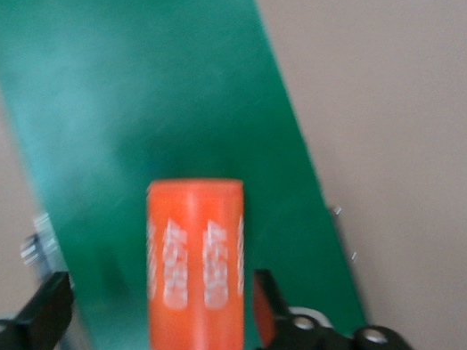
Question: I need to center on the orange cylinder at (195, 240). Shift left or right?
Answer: right

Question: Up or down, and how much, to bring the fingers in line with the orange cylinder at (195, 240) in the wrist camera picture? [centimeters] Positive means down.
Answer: -2.8

